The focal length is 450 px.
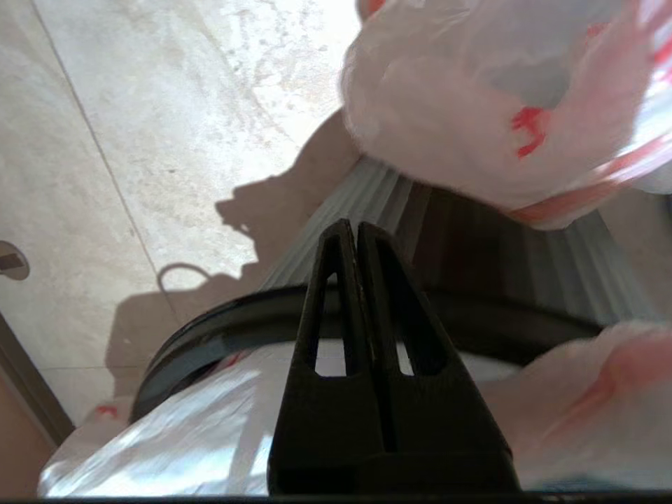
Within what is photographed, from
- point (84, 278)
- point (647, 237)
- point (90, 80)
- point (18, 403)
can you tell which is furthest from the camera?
point (18, 403)

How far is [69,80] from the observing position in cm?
43.1

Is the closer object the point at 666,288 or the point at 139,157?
the point at 666,288

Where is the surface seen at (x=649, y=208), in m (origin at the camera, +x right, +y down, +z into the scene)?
(0.243, -0.033, 0.357)

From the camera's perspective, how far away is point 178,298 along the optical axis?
0.532 m

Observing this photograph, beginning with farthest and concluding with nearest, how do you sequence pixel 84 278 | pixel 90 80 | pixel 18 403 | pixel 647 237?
pixel 18 403 → pixel 84 278 → pixel 90 80 → pixel 647 237

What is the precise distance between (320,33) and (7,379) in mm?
660

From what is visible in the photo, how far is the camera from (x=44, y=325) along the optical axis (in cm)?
62.6

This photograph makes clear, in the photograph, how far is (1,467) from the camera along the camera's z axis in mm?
629

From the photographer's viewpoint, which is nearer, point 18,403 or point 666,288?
point 666,288

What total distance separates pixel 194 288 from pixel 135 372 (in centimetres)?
20.3

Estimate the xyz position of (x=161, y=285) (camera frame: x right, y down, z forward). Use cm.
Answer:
(-20.9, 4.0, 53.0)

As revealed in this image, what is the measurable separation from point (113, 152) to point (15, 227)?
0.204 metres

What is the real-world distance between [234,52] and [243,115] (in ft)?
0.173

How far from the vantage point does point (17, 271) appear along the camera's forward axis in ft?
1.916

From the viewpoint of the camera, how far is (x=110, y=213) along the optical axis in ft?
1.633

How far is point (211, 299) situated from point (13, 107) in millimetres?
291

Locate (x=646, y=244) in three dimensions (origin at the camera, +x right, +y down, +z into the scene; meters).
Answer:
(0.250, -0.006, 0.370)

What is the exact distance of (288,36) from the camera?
1.188 feet

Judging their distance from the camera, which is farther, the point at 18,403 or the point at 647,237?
the point at 18,403

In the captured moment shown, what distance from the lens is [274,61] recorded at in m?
0.374

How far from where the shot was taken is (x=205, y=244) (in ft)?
1.592

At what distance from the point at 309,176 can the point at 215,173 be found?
9.6cm
